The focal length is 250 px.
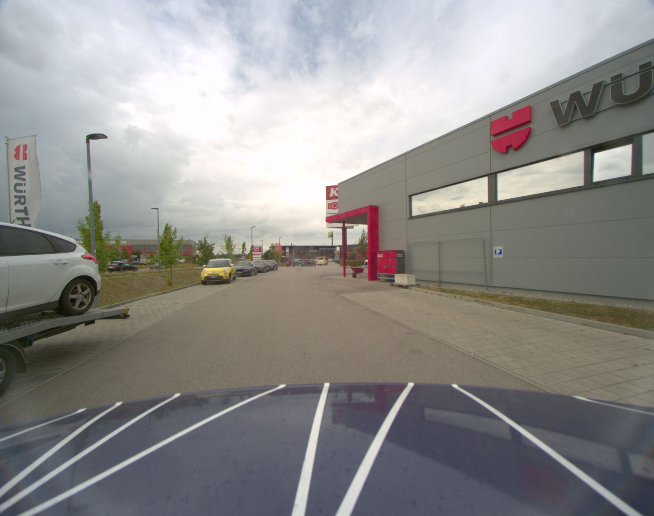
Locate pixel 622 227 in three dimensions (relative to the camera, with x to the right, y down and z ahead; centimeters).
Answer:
(775, -79, 652)

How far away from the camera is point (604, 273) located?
22.3 feet

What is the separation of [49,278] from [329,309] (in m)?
5.99

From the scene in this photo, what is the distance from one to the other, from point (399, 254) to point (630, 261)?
7.43m

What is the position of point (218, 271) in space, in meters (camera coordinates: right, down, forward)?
(-6.95, 0.90, 15.92)

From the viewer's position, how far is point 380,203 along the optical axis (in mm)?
14197

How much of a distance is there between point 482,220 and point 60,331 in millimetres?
11724

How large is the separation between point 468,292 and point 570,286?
10.0ft

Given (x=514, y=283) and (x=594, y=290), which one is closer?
(x=594, y=290)

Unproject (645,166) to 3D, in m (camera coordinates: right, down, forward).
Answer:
(8.11, -2.34, 6.33)

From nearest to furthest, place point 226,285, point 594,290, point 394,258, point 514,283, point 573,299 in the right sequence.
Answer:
point 594,290 < point 573,299 < point 514,283 < point 394,258 < point 226,285

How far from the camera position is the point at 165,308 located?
8997 millimetres

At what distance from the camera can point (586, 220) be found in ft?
23.2

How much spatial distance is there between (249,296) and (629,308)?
1226 cm

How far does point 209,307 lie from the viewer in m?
8.84

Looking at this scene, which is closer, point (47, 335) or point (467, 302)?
point (47, 335)

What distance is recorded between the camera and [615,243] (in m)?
6.64

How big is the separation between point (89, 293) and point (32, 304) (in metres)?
0.98

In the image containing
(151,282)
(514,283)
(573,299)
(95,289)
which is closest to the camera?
(95,289)

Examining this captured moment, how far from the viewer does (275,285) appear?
1486cm

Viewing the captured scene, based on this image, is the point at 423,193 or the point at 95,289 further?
the point at 423,193

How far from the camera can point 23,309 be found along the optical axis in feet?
11.0

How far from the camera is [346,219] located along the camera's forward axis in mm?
16793
